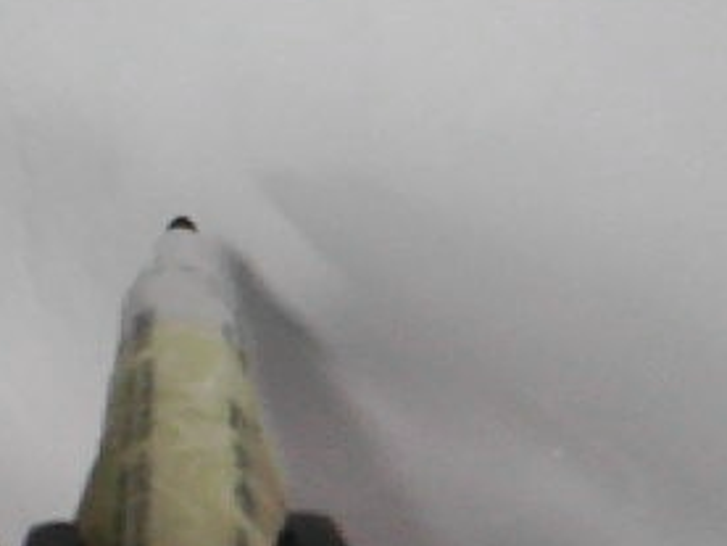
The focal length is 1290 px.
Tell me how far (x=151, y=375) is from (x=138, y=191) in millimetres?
104

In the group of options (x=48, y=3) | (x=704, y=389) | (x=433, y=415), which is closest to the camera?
(x=704, y=389)

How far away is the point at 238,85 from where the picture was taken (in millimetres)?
207

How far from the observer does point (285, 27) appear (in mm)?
202

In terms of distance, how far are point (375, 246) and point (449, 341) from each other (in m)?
0.018

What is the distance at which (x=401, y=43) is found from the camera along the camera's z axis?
191mm

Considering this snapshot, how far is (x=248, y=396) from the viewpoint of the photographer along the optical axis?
5.04 inches

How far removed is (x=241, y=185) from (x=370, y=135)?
0.025 metres

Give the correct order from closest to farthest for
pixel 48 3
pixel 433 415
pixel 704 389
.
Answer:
pixel 704 389
pixel 433 415
pixel 48 3

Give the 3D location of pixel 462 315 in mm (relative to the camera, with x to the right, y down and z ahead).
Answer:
(14, 6, 191)

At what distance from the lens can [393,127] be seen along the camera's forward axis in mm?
194

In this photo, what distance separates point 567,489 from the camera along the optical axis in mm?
187

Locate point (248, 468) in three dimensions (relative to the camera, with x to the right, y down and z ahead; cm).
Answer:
(-1.0, 1.7, 11.5)

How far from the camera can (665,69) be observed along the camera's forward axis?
17.2cm

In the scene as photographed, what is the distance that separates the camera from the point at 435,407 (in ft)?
0.643

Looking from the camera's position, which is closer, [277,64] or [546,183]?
[546,183]

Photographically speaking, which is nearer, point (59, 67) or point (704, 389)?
point (704, 389)

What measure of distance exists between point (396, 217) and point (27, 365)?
88 mm

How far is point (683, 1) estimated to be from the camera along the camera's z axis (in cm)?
16.9

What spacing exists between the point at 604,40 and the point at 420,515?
76 millimetres

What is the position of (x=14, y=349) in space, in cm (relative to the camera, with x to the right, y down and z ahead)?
(-6.7, 1.5, 24.4)

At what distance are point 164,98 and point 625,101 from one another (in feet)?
0.259

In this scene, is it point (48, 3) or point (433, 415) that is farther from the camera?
point (48, 3)
